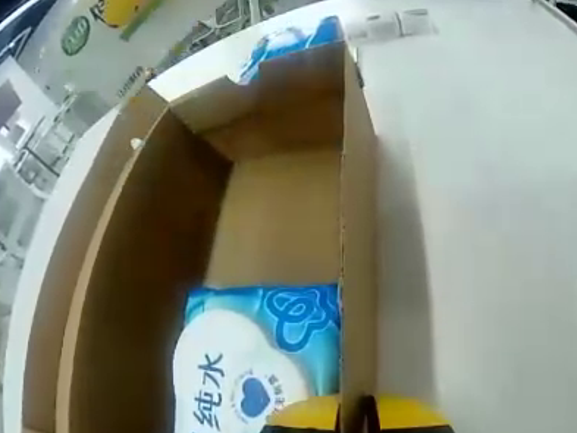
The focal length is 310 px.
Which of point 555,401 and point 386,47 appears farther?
point 386,47

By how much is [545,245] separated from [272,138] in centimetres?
21.9

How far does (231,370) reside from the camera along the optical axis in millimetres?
120

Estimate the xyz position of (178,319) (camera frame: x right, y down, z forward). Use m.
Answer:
(-0.085, 0.072, 0.212)

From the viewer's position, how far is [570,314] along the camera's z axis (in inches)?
4.34

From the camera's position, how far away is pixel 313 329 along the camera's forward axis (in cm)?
12.4

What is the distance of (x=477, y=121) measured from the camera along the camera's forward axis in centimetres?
20.7

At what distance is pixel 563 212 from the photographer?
0.461 feet

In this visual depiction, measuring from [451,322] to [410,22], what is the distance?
1.122 feet

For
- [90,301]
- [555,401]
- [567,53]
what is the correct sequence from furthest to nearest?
1. [567,53]
2. [90,301]
3. [555,401]

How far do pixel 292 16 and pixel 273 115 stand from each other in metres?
0.424

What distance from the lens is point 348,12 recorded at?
433mm

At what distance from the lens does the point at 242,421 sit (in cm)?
10.5

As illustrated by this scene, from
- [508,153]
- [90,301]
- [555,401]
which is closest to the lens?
[555,401]

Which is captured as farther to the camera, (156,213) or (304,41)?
(304,41)

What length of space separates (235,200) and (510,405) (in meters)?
0.250

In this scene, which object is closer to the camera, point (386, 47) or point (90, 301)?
point (90, 301)

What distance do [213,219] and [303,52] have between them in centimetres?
15.3

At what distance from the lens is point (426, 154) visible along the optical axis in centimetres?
21.0

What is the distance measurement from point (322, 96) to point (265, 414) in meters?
0.199

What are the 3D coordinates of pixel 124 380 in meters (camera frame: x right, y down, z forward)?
(-0.111, 0.097, 0.158)

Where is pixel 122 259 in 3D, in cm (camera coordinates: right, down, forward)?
(-11.1, 2.3, 18.4)

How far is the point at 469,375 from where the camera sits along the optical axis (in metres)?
0.124
